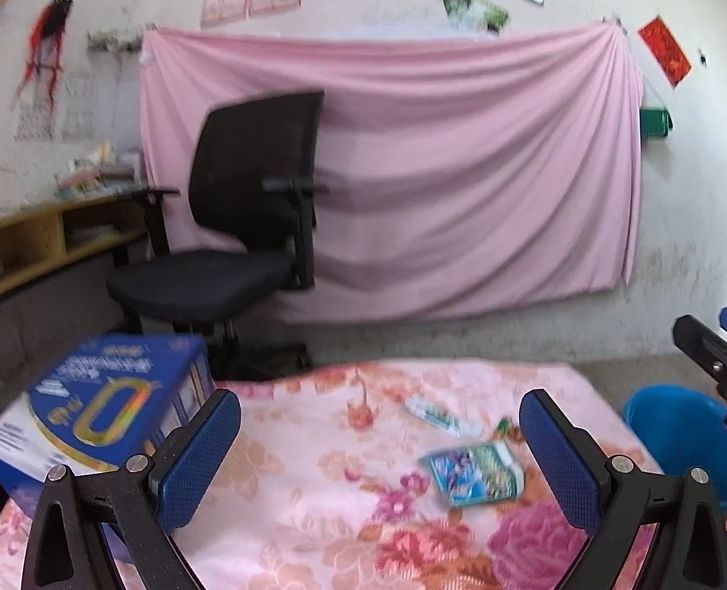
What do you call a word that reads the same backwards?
A palindrome
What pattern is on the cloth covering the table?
It has a floral pattern in pinks and other warm colours.
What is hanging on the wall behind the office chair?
A plain pink cloth hangs on the wall behind the chair.
Determine whether the flat blue-green printed packet at (475, 472) or the pink floral-print cloth at (320, 527) is closer to the camera.
The pink floral-print cloth
Estimate the camera's range to pixel (415, 200).
About 99.1 cm
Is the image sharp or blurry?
Blurry
